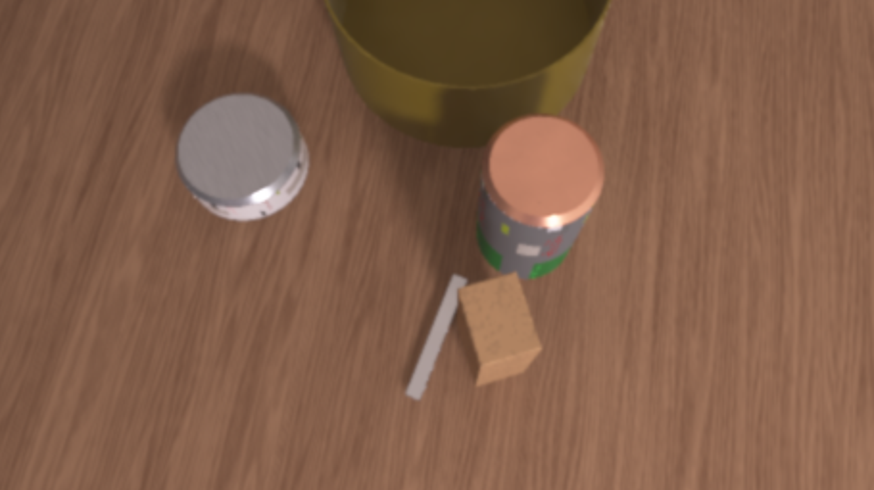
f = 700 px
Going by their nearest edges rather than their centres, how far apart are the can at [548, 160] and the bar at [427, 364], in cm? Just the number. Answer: 2
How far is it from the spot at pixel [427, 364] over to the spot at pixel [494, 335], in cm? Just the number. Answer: 11
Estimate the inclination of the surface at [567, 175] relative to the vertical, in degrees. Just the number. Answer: 90
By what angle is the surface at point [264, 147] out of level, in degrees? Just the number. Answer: 0
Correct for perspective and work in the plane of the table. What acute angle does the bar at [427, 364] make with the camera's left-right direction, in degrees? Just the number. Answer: 68
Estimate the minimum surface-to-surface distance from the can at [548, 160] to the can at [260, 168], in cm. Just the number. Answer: 13
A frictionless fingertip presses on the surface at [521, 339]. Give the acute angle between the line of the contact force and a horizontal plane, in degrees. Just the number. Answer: 90
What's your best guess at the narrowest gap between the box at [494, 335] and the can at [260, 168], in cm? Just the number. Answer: 15
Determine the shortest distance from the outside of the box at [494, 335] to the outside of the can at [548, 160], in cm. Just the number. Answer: 2
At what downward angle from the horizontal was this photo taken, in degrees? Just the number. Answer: 73
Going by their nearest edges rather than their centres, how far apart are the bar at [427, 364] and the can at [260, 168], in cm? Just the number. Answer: 13
